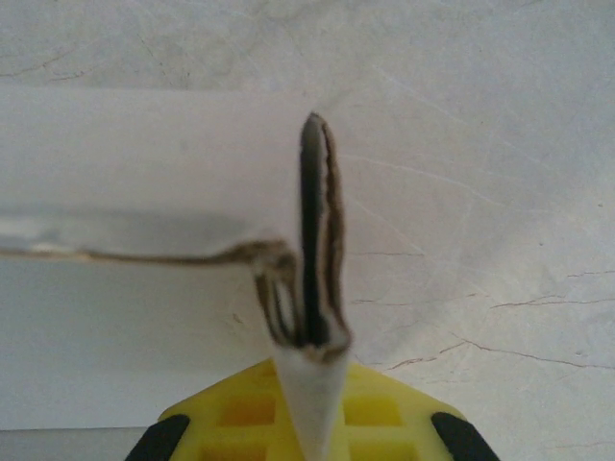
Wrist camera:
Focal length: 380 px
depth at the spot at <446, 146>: 12.1 cm.
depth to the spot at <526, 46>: 11.6 cm.
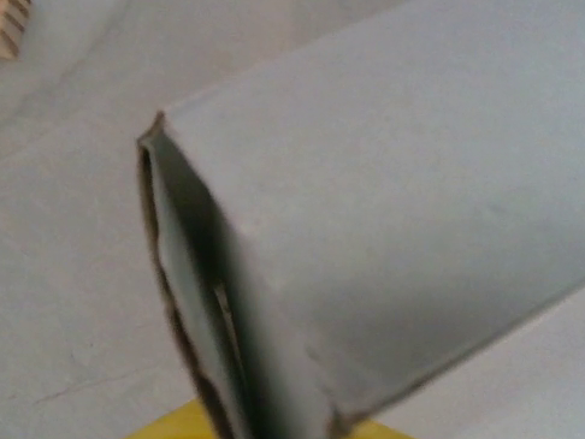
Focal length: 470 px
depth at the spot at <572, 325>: 18.2 cm.
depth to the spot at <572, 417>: 17.6 cm.
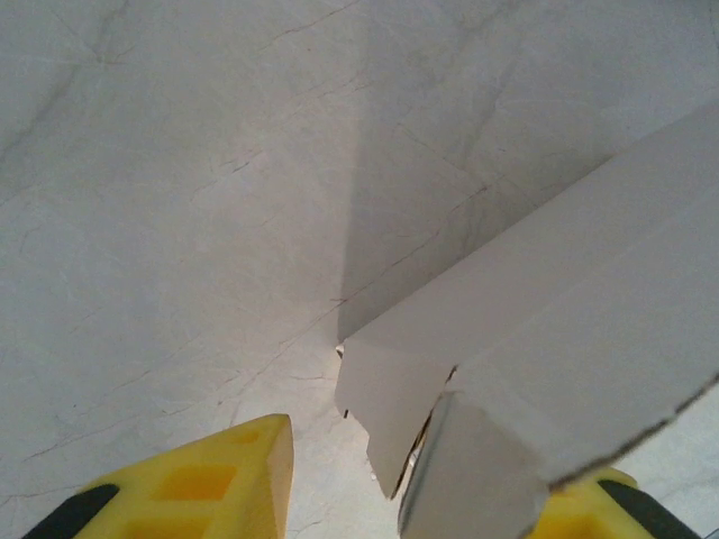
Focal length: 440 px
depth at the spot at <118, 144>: 18.8 cm.
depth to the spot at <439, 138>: 22.6 cm.
